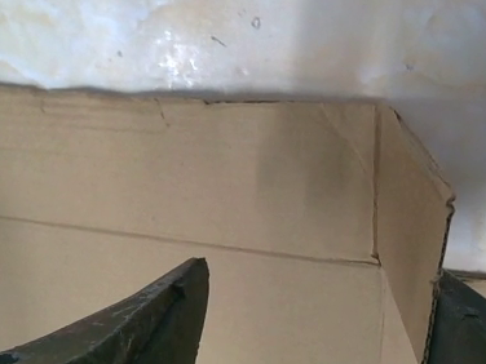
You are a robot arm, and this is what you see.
Prompt: Tell me whether the box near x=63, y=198 sits left of the fingers.
Response: Yes.

